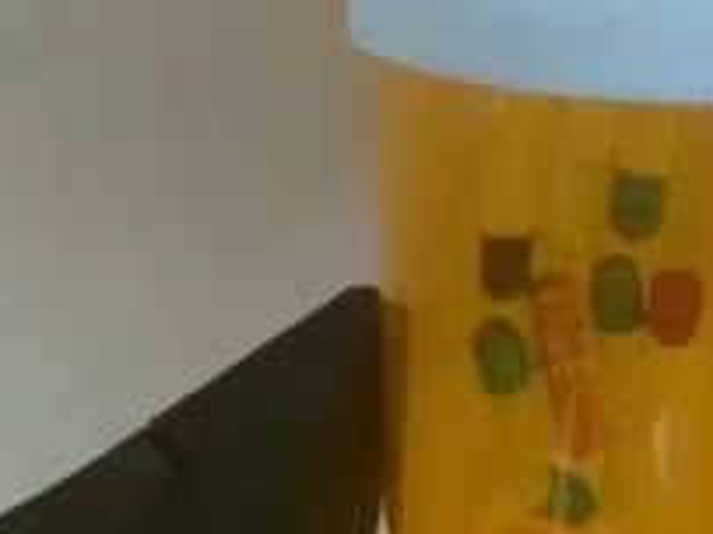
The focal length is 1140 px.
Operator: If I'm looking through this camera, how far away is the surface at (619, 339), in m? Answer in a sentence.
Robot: From where the picture was taken, the surface at (619, 339) is about 0.082 m away.
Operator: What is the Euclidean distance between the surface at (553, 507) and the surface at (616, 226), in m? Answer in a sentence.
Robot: The actual distance between the surface at (553, 507) and the surface at (616, 226) is close to 0.023 m.
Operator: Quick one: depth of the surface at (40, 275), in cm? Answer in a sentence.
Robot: The surface at (40, 275) appears at a camera distance of 14.6 cm.
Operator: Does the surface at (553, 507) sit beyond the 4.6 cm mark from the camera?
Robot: yes
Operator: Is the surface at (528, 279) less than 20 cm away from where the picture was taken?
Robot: yes
